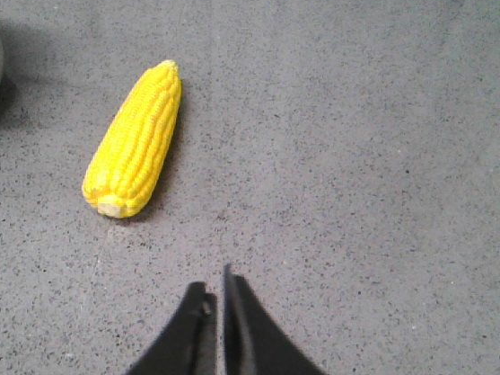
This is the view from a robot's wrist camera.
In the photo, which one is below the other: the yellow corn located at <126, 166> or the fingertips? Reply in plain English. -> The fingertips appear below the yellow corn located at <126, 166> in the photo.
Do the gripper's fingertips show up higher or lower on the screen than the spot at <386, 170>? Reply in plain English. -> In the photo, the gripper's fingertips appear lower than the spot at <386, 170>.
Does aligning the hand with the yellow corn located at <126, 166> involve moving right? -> nope
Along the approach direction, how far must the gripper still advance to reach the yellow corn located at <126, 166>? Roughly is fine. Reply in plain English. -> The approach depth from the fingertips to the yellow corn located at <126, 166> is about 21 cm.
